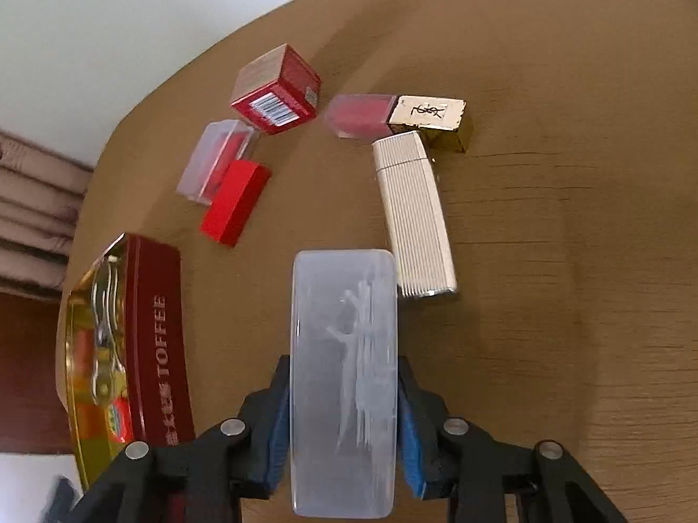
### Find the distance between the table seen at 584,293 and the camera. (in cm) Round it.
About 11 cm from the camera.

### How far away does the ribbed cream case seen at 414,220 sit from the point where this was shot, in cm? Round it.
Approximately 14 cm.

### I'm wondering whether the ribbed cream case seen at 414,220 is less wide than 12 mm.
no

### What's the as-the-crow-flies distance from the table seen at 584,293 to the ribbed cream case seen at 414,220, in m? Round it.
Close to 0.08 m.

